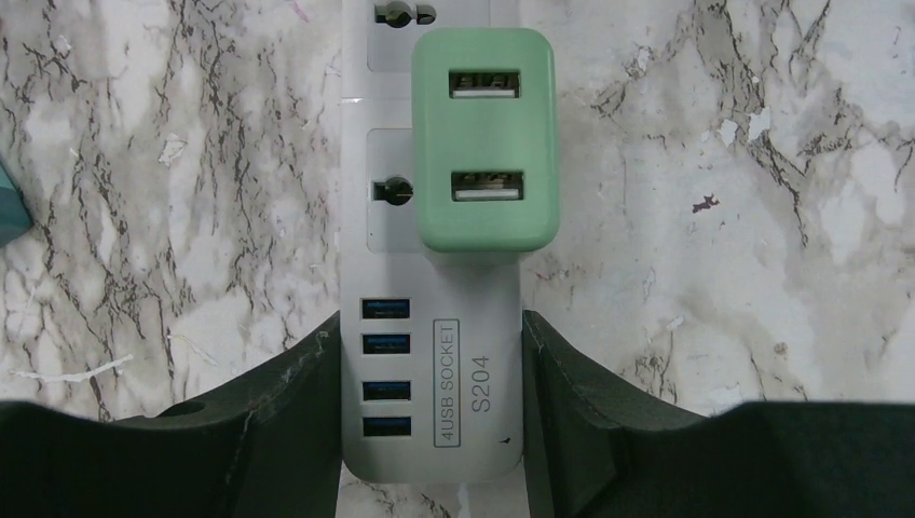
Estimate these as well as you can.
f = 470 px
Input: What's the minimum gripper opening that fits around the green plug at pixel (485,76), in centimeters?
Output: 2.5 cm
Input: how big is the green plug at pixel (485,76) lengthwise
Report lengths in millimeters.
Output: 39 mm
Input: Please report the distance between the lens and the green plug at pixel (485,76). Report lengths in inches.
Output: 3.3 in
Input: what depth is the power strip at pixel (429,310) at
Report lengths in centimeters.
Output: 12.4 cm
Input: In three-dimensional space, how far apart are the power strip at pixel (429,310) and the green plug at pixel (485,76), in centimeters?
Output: 6.3 cm
